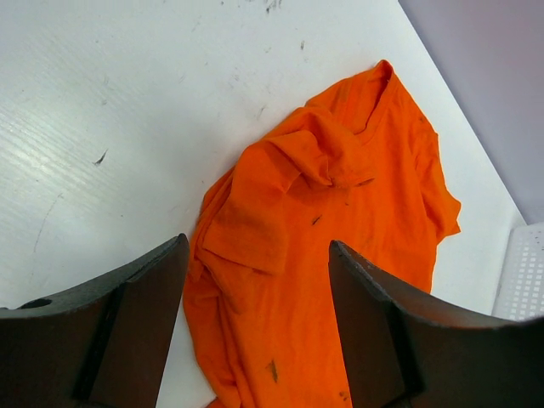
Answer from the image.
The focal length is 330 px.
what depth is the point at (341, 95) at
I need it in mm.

353

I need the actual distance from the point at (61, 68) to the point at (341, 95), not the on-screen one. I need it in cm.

25.4

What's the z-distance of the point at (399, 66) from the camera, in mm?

425

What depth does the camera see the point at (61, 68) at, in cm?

21.7

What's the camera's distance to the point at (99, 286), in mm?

89

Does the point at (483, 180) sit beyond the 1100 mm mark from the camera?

no

